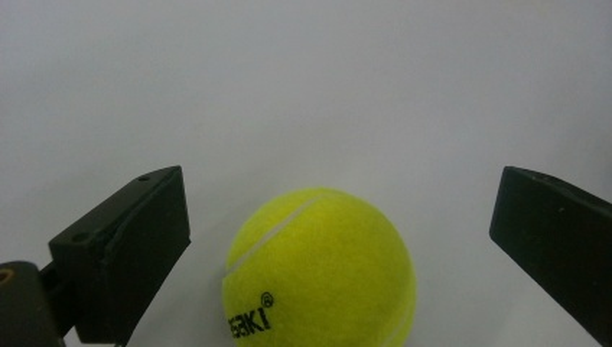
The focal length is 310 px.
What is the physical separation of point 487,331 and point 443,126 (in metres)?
0.117

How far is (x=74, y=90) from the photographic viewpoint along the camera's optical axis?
146 millimetres

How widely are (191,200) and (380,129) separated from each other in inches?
4.36

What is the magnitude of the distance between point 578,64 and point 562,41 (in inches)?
0.91

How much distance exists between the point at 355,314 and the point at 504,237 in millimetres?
50

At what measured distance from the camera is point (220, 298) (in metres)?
0.133

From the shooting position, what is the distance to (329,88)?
7.24 inches

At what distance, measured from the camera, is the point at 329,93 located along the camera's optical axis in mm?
183

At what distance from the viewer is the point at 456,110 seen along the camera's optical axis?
8.02 inches

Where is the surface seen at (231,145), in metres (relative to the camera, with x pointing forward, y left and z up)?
(0.157, 0.037, 0.014)

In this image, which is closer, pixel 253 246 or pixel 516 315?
pixel 253 246

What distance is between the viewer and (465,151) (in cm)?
19.4

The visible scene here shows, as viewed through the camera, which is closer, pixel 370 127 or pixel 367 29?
pixel 370 127

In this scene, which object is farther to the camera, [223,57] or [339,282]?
[223,57]

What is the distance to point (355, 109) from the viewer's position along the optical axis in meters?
0.184

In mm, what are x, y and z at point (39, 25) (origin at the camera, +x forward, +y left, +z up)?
(152, 130, 72)

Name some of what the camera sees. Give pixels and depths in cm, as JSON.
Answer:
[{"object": "bright yellow-green tennis ball", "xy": [318, 269], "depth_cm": 8.1}]

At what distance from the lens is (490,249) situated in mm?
175
